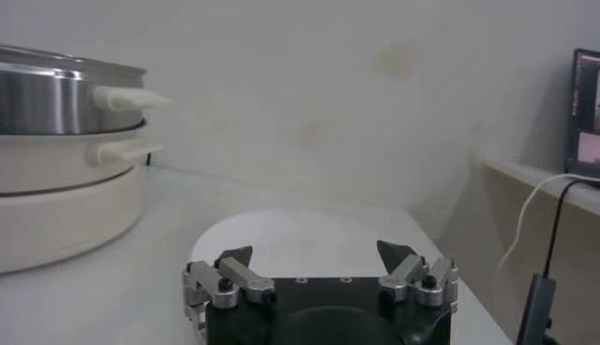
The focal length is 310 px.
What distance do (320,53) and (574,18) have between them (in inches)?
19.95

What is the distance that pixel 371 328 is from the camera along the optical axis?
0.126 meters

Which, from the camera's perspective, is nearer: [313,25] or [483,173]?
[313,25]

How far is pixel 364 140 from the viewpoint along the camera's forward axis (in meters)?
0.684

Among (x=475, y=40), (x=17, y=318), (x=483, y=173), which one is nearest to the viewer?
(x=17, y=318)

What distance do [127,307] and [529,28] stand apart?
822 millimetres

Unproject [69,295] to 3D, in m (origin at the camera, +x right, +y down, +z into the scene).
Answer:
(-0.234, 0.118, 0.307)

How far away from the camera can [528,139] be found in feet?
2.205

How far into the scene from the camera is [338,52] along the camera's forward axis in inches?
25.00

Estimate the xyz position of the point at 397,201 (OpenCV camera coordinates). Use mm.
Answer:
(223, 53, 721)

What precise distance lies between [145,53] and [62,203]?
461mm

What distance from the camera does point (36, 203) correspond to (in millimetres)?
304

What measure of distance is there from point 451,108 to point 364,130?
190 millimetres

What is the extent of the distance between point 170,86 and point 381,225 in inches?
21.20

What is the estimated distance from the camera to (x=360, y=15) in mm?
614

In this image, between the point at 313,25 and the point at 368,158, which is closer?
the point at 313,25

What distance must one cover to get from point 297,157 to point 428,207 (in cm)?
32.9

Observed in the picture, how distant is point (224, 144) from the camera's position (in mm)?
697

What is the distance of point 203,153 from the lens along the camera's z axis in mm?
705

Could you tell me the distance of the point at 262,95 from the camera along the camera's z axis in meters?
0.665

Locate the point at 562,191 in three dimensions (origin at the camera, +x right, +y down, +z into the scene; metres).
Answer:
(0.384, 0.020, 0.450)

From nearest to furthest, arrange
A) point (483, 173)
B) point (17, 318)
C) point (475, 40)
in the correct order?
point (17, 318)
point (475, 40)
point (483, 173)

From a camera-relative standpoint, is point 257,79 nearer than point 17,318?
No
